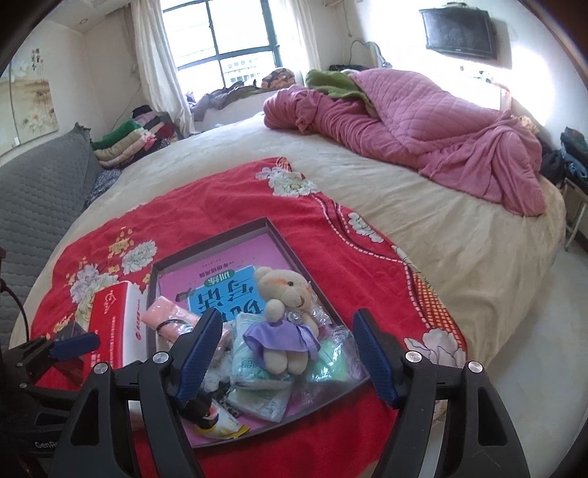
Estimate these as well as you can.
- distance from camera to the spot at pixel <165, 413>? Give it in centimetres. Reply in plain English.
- Measured from the camera, the spot at pixel <165, 413> is 4.8 cm away.
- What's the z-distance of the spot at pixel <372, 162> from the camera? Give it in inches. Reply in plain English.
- Measured from the camera, the spot at pixel <372, 162> is 23.1 in away.
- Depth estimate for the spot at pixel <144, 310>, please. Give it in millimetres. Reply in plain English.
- From where the picture was taken, the spot at pixel <144, 310> is about 263 mm away.
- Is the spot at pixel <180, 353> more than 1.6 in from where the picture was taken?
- Yes
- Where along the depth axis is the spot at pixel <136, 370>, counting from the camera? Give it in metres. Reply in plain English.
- The spot at pixel <136, 370> appears at a camera distance of 0.067 m.
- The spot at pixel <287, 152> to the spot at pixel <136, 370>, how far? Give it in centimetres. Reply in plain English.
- A straight line from the spot at pixel <287, 152> to the spot at pixel <136, 370> would be 77.9 cm long.
